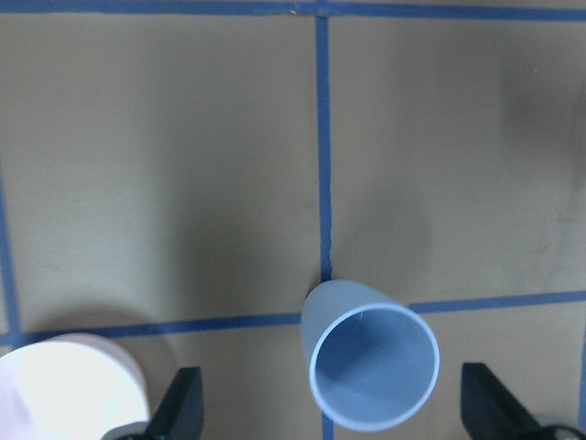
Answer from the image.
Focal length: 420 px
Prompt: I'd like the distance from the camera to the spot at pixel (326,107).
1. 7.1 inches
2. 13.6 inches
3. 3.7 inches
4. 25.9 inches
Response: 2

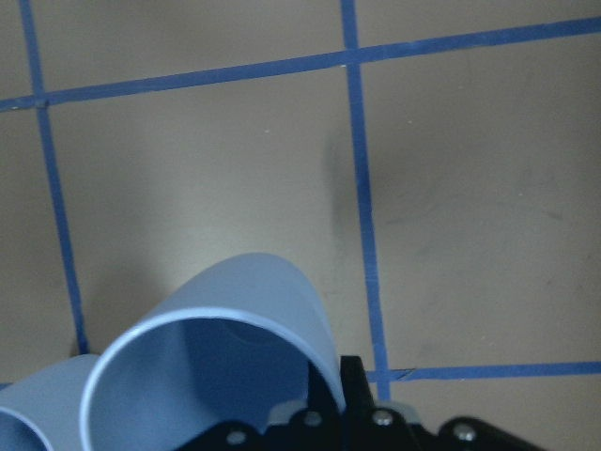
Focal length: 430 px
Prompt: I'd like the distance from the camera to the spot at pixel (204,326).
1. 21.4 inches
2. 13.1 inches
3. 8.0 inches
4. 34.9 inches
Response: 3

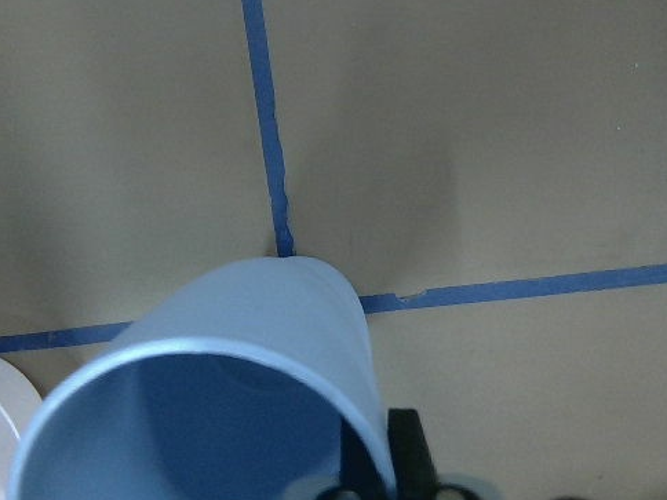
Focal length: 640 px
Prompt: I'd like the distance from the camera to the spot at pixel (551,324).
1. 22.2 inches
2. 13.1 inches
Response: 2

